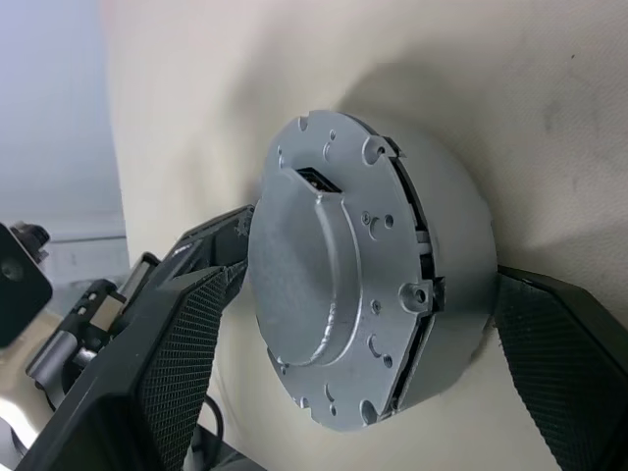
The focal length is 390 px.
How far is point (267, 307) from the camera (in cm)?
12.5
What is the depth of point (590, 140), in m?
0.079
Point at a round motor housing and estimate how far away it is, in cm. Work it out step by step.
Pixel: (374, 259)
Endpoints: (372, 130), (372, 422)
Size in pixels = 422 - 130 = 292 px
Actual size ≈ 6.7 cm
Depth = focal length × actual size / size in pixels = 390 × 6.7 / 292 = 8.9 cm
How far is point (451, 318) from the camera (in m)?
0.081
